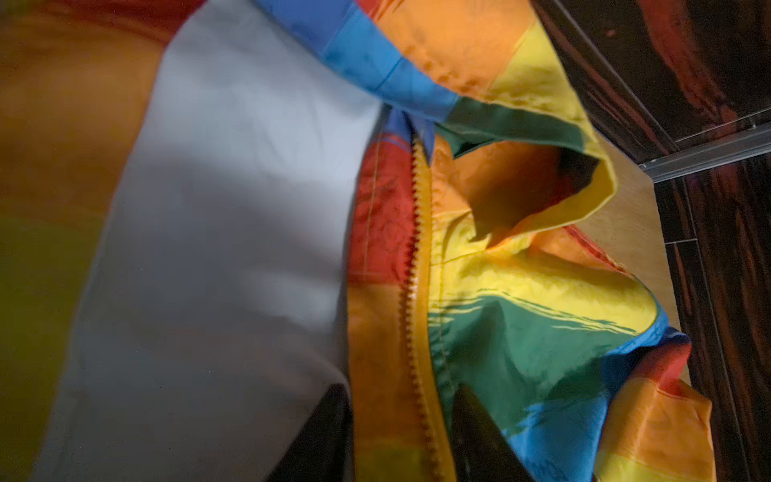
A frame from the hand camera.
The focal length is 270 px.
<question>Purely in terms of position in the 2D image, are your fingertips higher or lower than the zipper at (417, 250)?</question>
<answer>Lower</answer>
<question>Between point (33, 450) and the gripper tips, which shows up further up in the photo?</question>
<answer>The gripper tips</answer>
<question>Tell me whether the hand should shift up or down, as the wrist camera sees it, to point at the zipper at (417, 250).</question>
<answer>Up</answer>
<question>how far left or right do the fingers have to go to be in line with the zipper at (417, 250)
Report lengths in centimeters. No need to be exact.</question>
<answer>1 centimetre right</answer>
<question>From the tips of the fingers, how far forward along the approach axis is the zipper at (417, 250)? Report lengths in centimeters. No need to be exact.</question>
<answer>4 centimetres</answer>
